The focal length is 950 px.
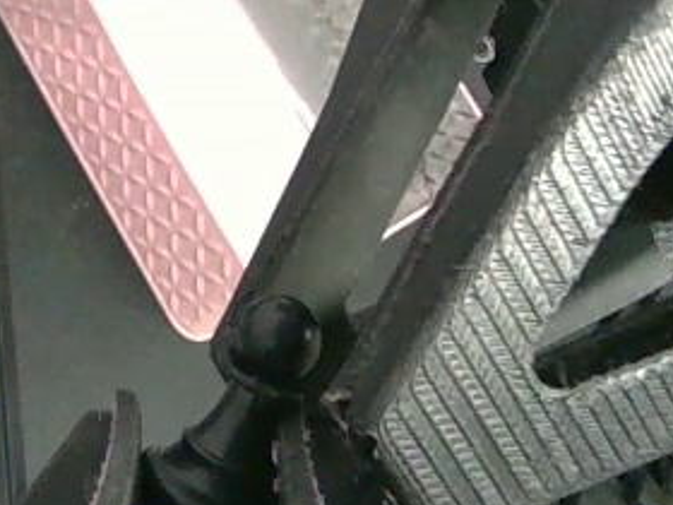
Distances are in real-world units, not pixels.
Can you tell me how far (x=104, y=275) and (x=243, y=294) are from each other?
0.24 metres

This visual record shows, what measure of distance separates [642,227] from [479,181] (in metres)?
0.05

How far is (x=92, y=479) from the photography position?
75 millimetres

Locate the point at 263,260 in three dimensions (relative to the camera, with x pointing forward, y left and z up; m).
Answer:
(0.100, 0.008, -0.001)

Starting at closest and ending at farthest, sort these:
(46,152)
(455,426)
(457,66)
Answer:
1. (455,426)
2. (457,66)
3. (46,152)

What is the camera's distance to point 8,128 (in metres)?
0.33

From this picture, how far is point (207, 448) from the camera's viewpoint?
0.10m

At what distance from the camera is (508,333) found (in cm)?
8.1

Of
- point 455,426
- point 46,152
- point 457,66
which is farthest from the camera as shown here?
point 46,152

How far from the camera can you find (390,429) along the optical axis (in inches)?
3.11

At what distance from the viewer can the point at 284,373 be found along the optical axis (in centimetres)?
9.8

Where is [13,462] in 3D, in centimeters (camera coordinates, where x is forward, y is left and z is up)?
(26.9, 9.3, -6.0)

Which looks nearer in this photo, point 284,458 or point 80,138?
point 284,458

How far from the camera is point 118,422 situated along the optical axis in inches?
3.44

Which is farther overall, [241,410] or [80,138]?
[80,138]

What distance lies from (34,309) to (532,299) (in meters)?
0.26

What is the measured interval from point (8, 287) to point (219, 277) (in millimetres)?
70

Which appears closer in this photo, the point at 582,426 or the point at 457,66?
the point at 582,426

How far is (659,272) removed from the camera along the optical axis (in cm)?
12.8

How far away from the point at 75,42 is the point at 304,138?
0.434 ft

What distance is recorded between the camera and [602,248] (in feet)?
0.40

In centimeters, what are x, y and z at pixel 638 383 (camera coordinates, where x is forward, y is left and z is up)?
(8.7, -2.6, -1.1)
